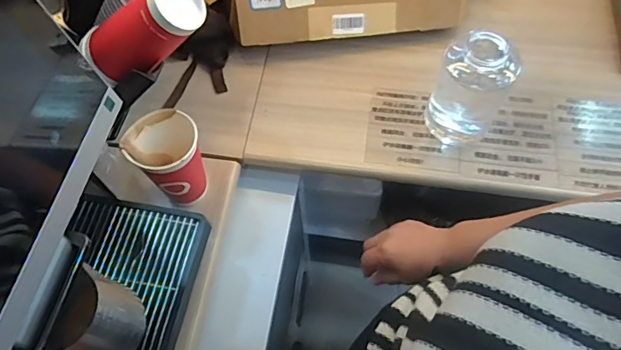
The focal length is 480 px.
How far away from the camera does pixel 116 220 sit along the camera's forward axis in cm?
59.2

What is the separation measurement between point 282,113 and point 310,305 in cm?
81.2

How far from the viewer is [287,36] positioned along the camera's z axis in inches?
29.67

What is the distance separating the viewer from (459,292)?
0.332 metres

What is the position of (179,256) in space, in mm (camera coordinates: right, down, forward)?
(-160, 99, 581)

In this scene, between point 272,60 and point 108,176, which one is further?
point 272,60

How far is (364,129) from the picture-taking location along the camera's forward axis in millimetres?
724

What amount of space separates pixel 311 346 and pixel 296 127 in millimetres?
855

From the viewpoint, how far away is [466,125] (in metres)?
0.693

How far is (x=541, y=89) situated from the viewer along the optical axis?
2.442 feet

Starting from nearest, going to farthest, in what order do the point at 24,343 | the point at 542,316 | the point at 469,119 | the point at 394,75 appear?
1. the point at 542,316
2. the point at 24,343
3. the point at 469,119
4. the point at 394,75

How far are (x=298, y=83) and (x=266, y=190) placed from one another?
0.180 meters

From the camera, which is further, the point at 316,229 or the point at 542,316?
the point at 316,229

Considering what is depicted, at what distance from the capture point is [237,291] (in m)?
0.673

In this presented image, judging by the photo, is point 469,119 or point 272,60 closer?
point 469,119

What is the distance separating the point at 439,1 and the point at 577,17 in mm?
259

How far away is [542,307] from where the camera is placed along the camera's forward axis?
283mm

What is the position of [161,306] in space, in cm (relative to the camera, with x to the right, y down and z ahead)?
(-17.3, 15.3, 55.5)

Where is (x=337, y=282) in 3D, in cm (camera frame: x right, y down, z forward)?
(8.2, 32.4, 144.1)

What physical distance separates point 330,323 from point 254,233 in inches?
30.93

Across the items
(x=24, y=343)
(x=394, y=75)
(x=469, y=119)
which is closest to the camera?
(x=24, y=343)

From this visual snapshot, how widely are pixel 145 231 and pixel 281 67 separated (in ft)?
1.154

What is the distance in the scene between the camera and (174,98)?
772mm
